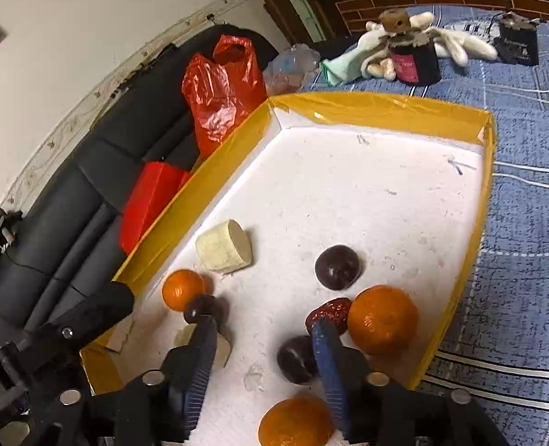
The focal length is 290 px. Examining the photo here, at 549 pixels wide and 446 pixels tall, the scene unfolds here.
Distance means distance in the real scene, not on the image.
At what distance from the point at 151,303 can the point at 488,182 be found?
0.280m

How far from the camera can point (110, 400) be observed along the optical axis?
0.063 m

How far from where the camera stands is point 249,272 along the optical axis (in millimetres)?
216

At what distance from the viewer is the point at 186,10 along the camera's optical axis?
1.143 meters

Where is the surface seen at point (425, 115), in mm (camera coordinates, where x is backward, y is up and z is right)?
(-199, 90, 122)

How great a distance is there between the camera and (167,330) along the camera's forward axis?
214 mm

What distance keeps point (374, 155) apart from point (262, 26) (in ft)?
5.366

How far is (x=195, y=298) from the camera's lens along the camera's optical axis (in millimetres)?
198

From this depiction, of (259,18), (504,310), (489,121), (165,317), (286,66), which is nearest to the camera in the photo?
(504,310)

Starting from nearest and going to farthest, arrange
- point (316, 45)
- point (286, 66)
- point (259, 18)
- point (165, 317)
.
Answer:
point (165, 317)
point (286, 66)
point (316, 45)
point (259, 18)

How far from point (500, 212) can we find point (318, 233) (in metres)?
0.137

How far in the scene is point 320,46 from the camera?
1.073 m

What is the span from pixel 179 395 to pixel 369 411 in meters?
0.054

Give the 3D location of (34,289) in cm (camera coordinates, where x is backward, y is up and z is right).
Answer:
(-75.9, -22.4, -88.5)

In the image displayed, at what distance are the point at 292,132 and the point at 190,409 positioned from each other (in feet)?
0.940

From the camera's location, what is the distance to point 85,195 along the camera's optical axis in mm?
870

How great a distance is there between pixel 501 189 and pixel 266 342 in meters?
0.200

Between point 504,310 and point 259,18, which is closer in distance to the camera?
point 504,310

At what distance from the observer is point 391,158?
0.223 meters

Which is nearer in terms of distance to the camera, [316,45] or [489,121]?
[489,121]

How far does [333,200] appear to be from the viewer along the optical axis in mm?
224

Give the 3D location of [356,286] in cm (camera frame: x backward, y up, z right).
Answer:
(-17.1, -3.9, 5.1)

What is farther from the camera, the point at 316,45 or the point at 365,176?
the point at 316,45
